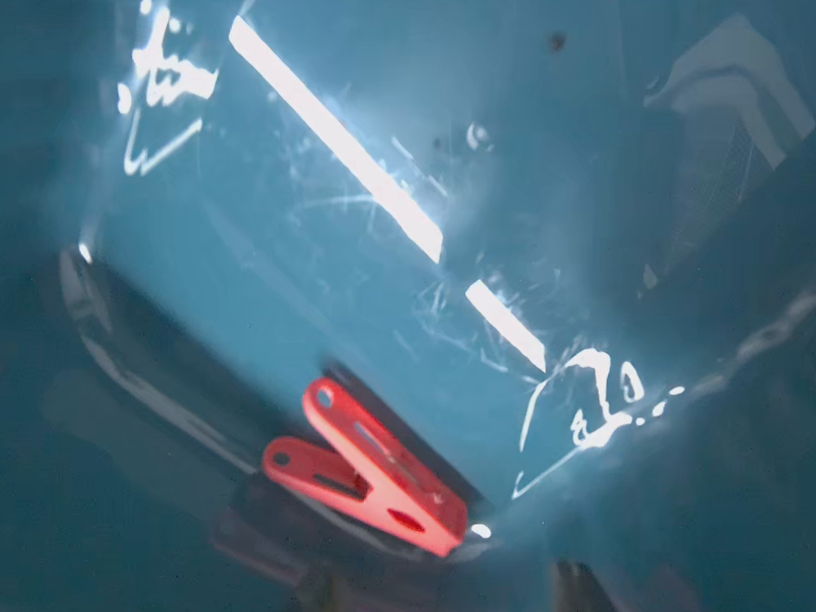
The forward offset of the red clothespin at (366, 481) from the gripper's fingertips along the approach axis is 38 mm.
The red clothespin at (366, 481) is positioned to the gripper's left.
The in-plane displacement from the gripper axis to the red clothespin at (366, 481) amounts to 22 mm to the left and 24 mm down.
